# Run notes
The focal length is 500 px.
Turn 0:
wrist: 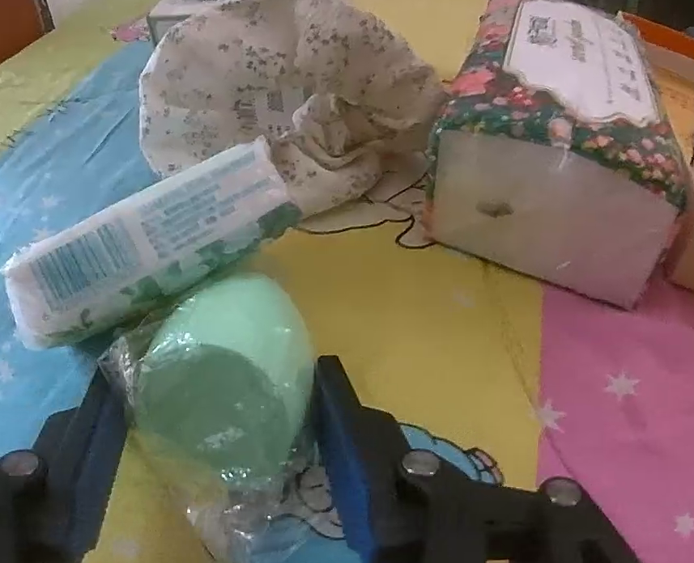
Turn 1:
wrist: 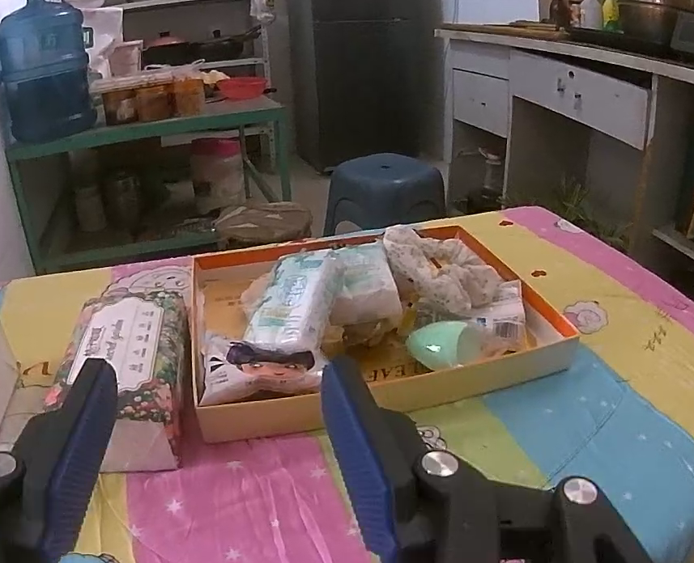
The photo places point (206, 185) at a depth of 1958 millimetres.
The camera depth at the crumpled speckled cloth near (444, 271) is 414 millimetres.
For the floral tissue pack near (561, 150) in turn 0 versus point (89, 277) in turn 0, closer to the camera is point (89, 277) in turn 0.
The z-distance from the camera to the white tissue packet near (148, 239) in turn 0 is 113 millimetres.
